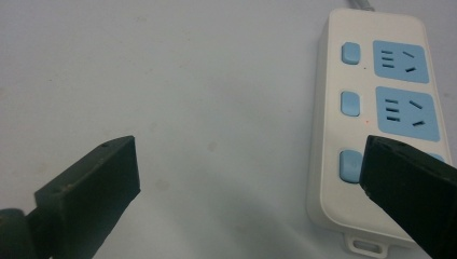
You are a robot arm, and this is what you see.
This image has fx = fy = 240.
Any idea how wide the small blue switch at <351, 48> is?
1.3 cm
